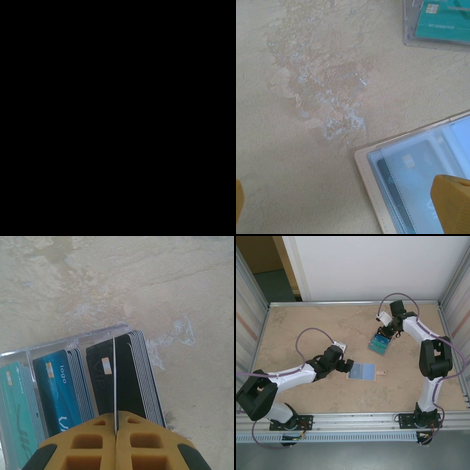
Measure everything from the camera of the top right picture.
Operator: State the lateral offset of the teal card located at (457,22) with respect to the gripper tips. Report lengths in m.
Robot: 0.128 to the right
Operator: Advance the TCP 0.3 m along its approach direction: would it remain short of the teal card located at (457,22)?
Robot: No
